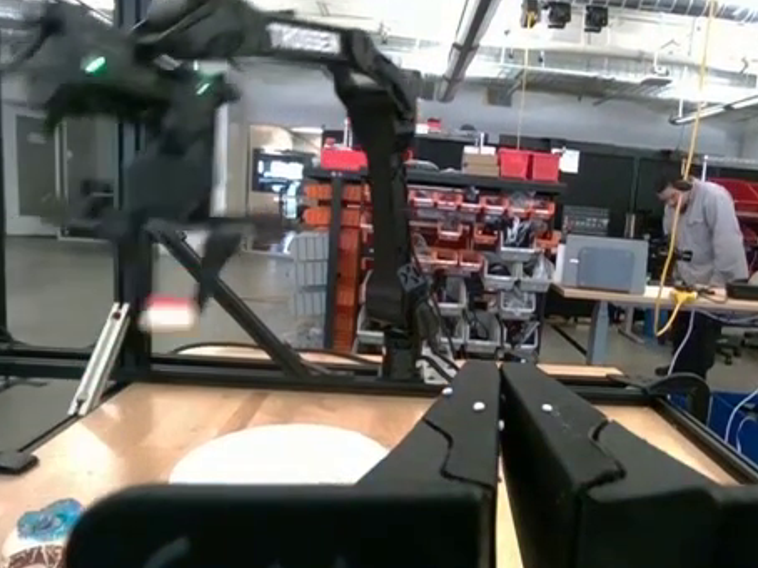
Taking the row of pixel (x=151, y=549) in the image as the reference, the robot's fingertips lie above it.
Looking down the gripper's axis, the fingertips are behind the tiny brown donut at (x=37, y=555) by 17 centimeters.
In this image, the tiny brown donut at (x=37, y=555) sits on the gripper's left.
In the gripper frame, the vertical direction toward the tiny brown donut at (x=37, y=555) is down.
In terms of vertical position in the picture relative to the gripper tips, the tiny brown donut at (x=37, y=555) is further down.
